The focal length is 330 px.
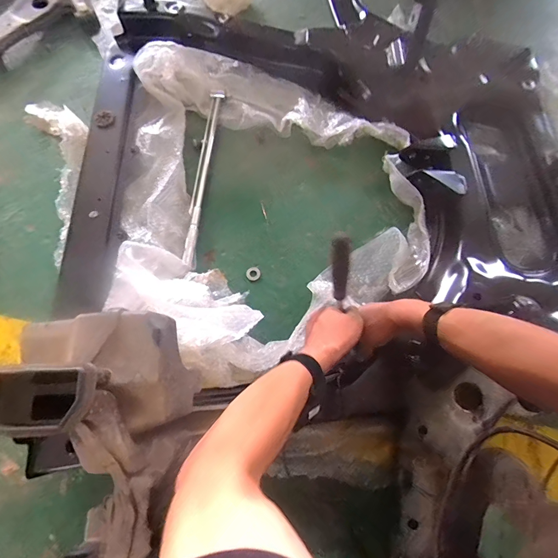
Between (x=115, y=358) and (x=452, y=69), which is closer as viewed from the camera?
(x=115, y=358)

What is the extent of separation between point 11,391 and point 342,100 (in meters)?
0.864

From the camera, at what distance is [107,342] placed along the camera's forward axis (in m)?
0.356

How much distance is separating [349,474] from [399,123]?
0.813m

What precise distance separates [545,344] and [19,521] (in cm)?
78.1

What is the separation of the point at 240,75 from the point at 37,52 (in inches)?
22.31

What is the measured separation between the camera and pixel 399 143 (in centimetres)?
76.4

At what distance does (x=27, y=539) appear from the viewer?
1.740 feet

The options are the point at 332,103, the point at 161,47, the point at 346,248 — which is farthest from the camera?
the point at 332,103

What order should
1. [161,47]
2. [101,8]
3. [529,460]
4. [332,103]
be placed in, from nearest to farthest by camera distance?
[529,460] < [161,47] < [332,103] < [101,8]

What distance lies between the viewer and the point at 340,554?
19.70 inches

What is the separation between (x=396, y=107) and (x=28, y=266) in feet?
3.005

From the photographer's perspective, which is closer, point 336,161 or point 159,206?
point 159,206

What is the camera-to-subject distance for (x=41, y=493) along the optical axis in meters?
0.555

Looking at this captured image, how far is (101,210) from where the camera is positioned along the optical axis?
684 mm

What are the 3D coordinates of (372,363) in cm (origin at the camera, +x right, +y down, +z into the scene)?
(15.7, 14.2, 56.3)

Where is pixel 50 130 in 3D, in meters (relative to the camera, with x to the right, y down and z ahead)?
(-0.557, -0.363, 0.818)

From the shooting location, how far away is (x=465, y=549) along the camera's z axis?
1.615 ft

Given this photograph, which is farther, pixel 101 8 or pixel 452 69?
pixel 101 8

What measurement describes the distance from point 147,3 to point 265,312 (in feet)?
2.551

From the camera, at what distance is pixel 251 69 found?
85.8 centimetres

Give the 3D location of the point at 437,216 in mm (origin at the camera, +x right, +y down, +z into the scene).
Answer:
(352, -138, 744)

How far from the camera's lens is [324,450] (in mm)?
563
